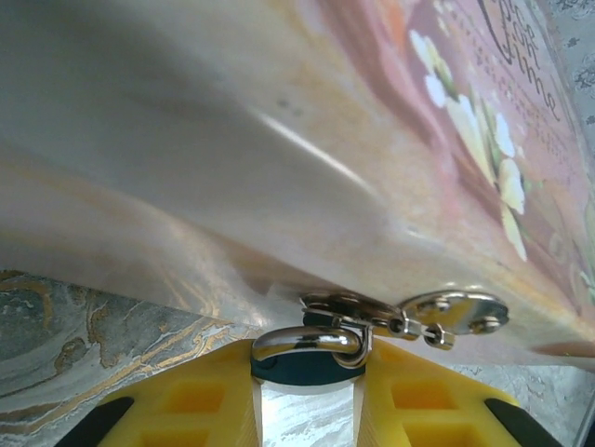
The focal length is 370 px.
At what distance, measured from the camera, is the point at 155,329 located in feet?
0.41

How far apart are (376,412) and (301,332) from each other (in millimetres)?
21

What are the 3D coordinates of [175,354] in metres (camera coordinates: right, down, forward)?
(-0.045, 0.046, 0.128)

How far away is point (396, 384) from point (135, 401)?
0.05 meters

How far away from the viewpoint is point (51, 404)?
104 mm

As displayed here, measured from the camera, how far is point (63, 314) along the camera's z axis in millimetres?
109

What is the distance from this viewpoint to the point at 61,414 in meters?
0.11

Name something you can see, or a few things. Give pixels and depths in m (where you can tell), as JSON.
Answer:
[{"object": "padlock", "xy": [307, 366], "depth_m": 0.081}, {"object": "clasp", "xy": [456, 310]}, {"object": "shackle", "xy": [302, 342], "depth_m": 0.074}]

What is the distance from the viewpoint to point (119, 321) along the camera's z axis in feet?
0.39

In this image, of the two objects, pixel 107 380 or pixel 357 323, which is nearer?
pixel 357 323

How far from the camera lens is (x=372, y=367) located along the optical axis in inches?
2.92

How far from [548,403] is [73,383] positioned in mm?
381

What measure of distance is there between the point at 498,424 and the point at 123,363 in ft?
0.36

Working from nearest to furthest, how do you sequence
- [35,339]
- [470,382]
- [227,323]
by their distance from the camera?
1. [470,382]
2. [35,339]
3. [227,323]

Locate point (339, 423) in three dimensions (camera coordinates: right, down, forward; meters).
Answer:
(0.018, 0.094, 0.170)

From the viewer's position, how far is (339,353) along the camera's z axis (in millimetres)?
78

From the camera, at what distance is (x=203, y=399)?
0.231 feet

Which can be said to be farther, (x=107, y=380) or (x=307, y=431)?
(x=307, y=431)
